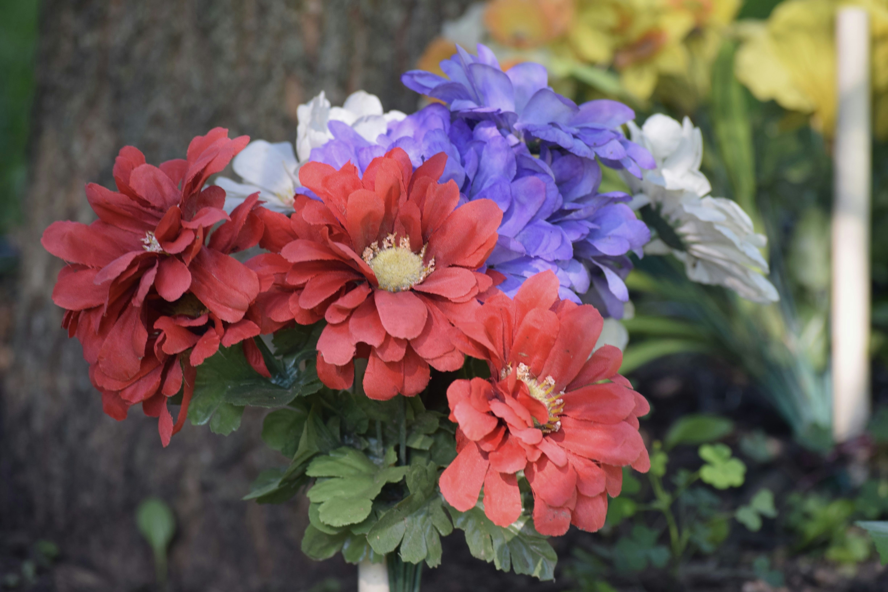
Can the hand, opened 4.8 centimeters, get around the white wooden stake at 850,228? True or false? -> true
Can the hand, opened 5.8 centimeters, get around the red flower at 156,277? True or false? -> false
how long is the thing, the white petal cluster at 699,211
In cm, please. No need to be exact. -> 8 centimeters
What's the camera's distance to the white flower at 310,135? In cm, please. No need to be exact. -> 32 centimeters
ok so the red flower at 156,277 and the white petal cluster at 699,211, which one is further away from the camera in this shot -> the white petal cluster
